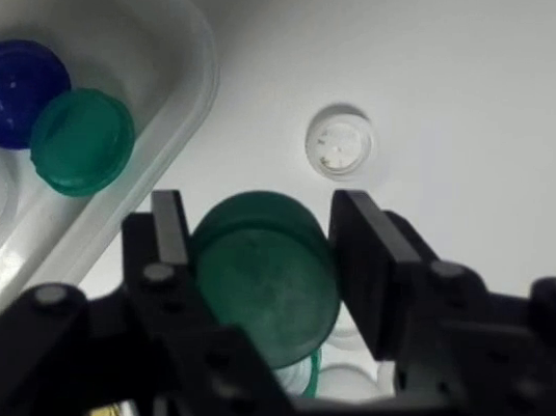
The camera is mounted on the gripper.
Next, the distance between the surface at (370, 123) and the tilted green cap at (85, 141).
=> As the crow flies, the surface at (370, 123) to the tilted green cap at (85, 141) is 11.7 centimeters.
In terms of distance to the camera, which is greater: the surface at (495, 306) or the dark green round plastic cap at (266, 294)?
=> Between the surface at (495, 306) and the dark green round plastic cap at (266, 294), the one lying at greater depth is the dark green round plastic cap at (266, 294).
how far is the surface at (25, 188) from the dark green round plastic cap at (266, 294) in real life
=> distance from the dark green round plastic cap at (266, 294) to the surface at (25, 188) is roughly 14.1 centimeters
Measure how far the surface at (510, 79) and the surface at (220, 94) are from each other.
=> A string stretched from the surface at (510, 79) to the surface at (220, 94) would measure 12.2 centimeters.
what is distance of the tilted green cap at (85, 141) to the camera
=> The depth of the tilted green cap at (85, 141) is 25.1 centimeters.
Distance between the surface at (223, 176) and the surface at (411, 71) please
=> The vector from the surface at (223, 176) to the surface at (411, 71) has a length of 8.7 centimeters.
